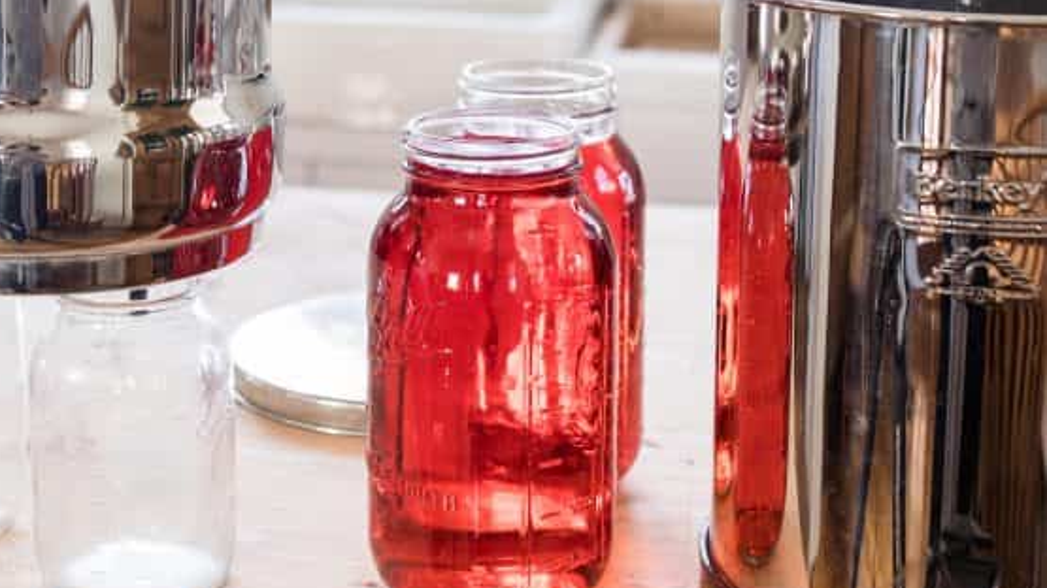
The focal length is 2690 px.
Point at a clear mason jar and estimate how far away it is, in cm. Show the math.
Position in the image: (597, 183)
Edge pixels: (540, 61), (632, 466)
Size in pixels = √((632 - 540)² + (466 - 61)²) = 415 px
True size ≈ 21.8 cm
Depth = focal length × true size / size in pixels = 2690 × 21.8 / 415 = 141.3 cm
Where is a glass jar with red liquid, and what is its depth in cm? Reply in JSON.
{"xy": [491, 372], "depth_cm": 123.4}
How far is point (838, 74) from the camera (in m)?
1.148
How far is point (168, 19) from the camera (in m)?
1.207
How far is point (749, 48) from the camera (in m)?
1.203
